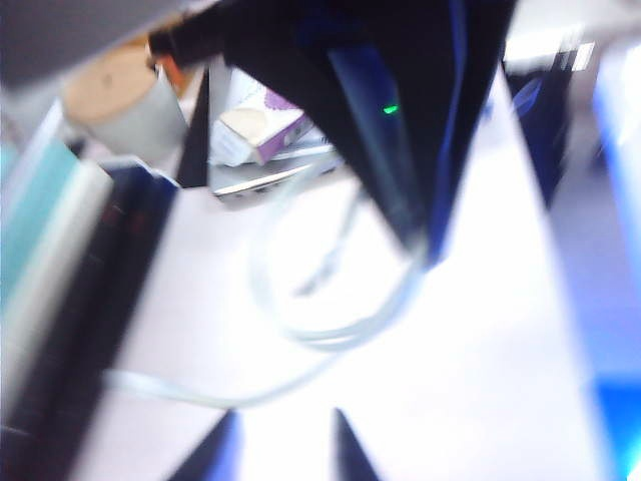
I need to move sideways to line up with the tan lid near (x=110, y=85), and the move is 19.8cm left.
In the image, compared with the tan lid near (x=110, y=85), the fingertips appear lower.
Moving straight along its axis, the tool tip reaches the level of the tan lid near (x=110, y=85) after 37.7cm.
